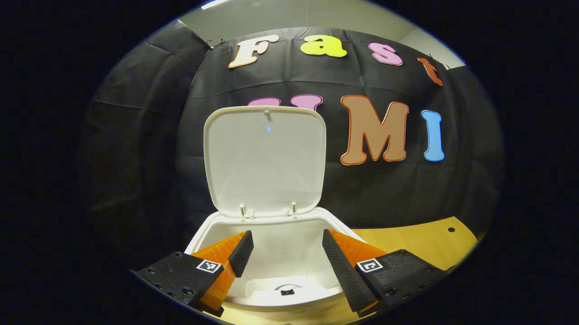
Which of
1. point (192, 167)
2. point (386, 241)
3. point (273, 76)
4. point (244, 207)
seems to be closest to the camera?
point (244, 207)

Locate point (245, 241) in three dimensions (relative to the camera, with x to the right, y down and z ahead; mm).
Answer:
(-43, 87, 116)

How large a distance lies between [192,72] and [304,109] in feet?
2.67

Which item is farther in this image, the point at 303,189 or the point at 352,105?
the point at 352,105

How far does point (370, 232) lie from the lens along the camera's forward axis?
46.6 cm

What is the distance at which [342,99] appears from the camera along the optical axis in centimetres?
44.3

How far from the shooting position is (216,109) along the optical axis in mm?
569

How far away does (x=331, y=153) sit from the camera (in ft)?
1.72

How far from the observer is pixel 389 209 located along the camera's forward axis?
51.6 cm

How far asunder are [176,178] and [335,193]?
2.565 ft

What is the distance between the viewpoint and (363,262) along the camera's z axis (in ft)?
0.20

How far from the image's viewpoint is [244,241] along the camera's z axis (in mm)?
114

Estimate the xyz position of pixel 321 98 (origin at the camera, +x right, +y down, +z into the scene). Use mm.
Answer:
(127, -293, 493)

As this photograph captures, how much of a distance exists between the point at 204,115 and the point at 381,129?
0.79 metres

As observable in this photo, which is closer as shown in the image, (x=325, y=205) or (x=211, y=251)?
(x=211, y=251)

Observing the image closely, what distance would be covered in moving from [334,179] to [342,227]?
379 millimetres

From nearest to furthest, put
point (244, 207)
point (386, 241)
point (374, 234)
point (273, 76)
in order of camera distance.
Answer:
point (244, 207), point (386, 241), point (374, 234), point (273, 76)

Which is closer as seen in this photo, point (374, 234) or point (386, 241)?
point (386, 241)

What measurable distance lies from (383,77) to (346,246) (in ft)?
2.34

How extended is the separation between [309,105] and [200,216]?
83.2 cm

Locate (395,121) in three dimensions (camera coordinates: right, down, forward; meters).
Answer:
(0.433, -0.200, 0.442)

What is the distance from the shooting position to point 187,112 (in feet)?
1.87

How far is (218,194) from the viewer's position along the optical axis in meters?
0.22
